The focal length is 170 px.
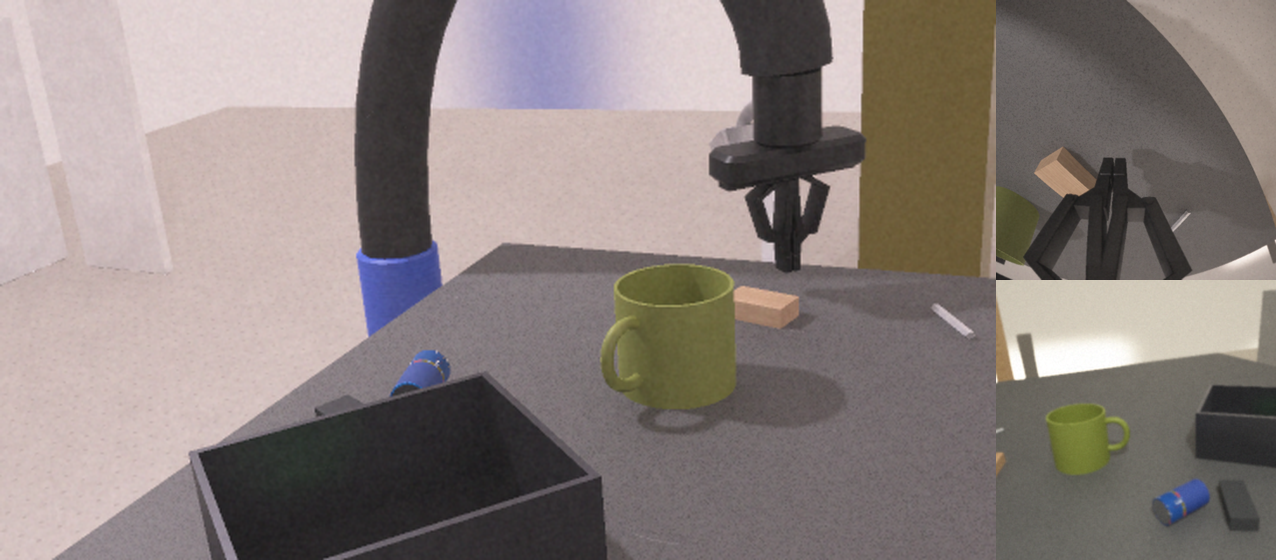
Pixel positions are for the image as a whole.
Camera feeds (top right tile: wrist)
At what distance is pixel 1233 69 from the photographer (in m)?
0.824

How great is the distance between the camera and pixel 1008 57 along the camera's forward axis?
0.093 m

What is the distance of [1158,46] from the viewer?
9.7 centimetres

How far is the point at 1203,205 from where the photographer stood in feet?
0.650

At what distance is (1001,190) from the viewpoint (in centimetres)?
17.6

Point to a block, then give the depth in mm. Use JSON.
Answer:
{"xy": [1064, 173], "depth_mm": 135}

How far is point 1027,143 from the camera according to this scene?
0.139 m

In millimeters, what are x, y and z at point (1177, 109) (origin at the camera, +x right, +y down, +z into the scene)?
(31, -22, 123)

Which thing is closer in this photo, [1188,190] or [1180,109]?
[1180,109]

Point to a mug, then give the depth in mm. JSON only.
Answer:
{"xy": [1005, 224], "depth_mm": 147}

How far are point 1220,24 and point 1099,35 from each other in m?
0.928

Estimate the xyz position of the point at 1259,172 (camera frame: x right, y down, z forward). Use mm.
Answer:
(1188, 319, 1343)

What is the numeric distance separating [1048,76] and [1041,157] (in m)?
0.081

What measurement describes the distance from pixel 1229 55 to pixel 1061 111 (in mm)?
984

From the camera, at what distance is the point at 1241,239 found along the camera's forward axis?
1.020 ft

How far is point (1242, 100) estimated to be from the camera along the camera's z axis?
36.83 inches

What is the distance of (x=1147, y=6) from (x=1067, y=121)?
0.823m
